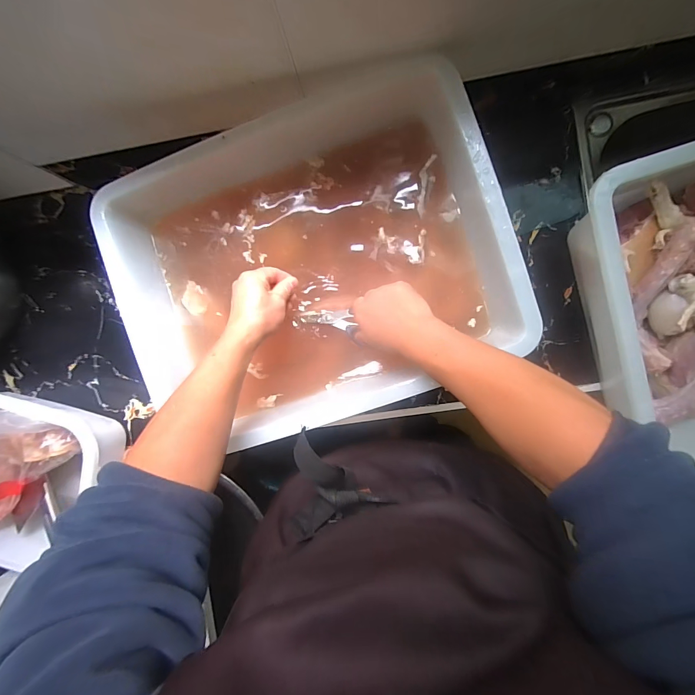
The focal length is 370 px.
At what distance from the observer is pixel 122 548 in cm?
25.9

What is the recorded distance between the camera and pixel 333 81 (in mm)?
451

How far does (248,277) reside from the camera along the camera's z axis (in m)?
0.462

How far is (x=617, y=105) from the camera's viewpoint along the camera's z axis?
1.782 feet

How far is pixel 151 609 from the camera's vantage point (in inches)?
9.58

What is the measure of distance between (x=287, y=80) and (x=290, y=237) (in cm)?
18.5

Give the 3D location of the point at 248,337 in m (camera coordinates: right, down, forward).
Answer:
(-0.118, -0.012, 0.433)

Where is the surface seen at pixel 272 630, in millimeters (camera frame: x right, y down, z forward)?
(-42, 158, 204)

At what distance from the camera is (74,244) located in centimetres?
63.1

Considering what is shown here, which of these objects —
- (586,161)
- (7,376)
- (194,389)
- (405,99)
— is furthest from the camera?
(7,376)

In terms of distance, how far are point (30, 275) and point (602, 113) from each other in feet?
3.069

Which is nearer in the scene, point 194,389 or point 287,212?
point 194,389

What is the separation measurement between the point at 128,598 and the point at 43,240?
61.5 centimetres

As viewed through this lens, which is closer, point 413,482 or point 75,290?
point 413,482

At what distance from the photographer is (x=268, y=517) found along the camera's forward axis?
451 mm

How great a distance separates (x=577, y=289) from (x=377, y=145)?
37.1 cm

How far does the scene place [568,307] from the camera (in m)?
0.573

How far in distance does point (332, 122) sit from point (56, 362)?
59.5 centimetres

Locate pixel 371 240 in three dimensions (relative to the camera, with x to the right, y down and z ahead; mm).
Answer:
(35, -155, 529)

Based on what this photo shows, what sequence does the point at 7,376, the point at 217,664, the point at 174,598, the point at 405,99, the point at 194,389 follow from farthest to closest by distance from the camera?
1. the point at 7,376
2. the point at 405,99
3. the point at 194,389
4. the point at 174,598
5. the point at 217,664

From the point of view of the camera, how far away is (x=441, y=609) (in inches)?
8.63

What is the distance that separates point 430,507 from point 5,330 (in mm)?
712

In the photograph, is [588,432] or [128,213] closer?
[588,432]
